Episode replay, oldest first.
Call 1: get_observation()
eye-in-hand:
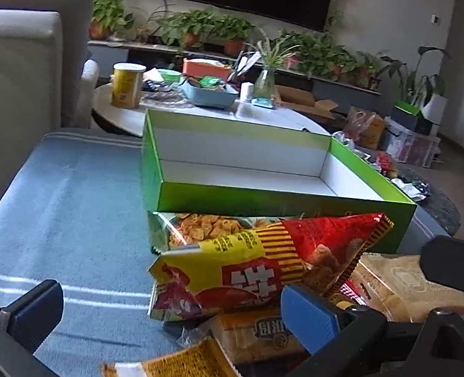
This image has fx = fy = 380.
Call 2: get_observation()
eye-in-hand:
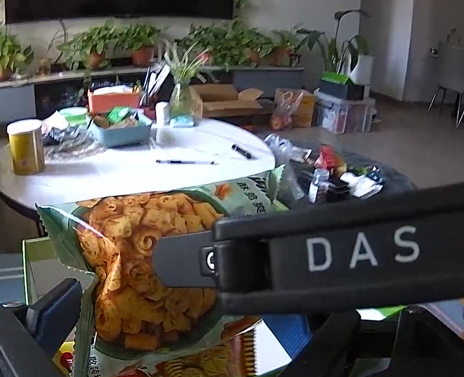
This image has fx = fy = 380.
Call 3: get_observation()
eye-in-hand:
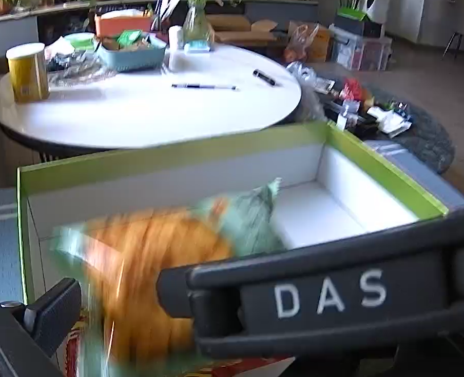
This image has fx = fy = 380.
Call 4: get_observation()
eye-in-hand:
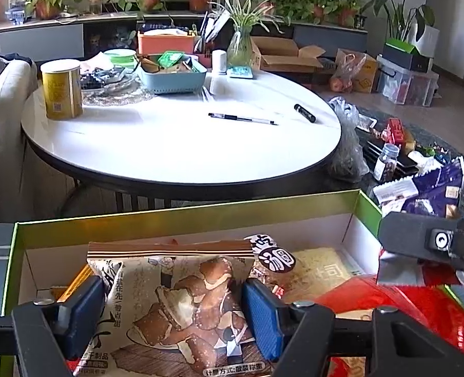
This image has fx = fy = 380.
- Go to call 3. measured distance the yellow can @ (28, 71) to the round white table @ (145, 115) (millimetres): 270
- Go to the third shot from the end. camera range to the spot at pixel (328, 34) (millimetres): 3017
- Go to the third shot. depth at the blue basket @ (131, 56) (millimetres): 872
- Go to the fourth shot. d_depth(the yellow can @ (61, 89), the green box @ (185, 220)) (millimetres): 441
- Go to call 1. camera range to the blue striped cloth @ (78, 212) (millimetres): 339
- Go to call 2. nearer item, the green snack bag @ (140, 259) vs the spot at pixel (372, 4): green snack bag @ (140, 259)
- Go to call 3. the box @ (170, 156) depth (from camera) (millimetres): 284
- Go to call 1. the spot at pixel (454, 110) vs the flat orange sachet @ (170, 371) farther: spot at pixel (454, 110)
